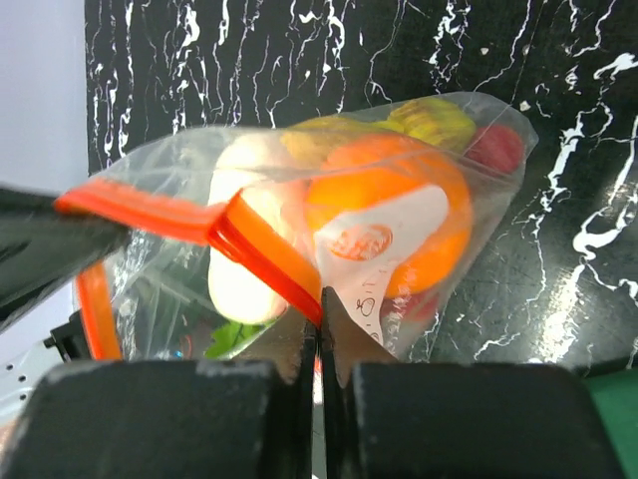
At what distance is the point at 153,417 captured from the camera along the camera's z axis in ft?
0.10

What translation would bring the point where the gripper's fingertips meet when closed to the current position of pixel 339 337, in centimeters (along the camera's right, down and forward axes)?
(0.6, 0.3, -5.6)

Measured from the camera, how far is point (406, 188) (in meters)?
0.16

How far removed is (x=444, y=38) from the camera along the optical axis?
28.7 cm

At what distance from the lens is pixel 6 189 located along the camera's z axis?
0.15 m

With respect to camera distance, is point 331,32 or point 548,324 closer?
point 548,324

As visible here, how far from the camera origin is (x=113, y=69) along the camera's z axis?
53.0cm

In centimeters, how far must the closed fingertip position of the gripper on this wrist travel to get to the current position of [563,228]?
20.6

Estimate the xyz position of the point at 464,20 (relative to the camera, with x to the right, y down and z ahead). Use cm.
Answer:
(10.1, -16.0, 27.7)

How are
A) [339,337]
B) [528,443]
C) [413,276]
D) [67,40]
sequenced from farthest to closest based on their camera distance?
[67,40] > [413,276] > [339,337] > [528,443]

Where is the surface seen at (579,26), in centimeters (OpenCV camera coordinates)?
(16.1, -13.6, 24.1)

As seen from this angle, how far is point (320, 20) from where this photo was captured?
0.34 metres

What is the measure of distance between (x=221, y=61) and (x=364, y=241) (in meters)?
0.35

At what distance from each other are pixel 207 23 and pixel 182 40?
4.6cm

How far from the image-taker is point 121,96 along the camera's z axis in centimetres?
53.1

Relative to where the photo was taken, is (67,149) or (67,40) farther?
(67,149)

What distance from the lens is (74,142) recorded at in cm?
62.7

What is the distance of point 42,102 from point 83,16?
0.14 metres

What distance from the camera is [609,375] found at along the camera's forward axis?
10.21 inches

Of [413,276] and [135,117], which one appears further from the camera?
[135,117]

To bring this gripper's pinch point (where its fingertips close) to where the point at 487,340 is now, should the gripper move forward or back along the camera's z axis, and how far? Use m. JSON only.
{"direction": "forward", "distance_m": 0.160}

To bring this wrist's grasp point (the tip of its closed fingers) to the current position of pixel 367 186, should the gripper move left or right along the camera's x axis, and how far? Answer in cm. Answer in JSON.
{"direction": "right", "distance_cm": 2.0}

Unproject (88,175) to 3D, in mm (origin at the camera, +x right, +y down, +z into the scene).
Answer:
(-380, -111, 626)

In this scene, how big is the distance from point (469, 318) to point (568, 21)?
0.22m

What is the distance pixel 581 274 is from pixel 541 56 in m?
0.15

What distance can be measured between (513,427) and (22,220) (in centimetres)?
16.9

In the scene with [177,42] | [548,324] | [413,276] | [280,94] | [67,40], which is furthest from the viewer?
[67,40]
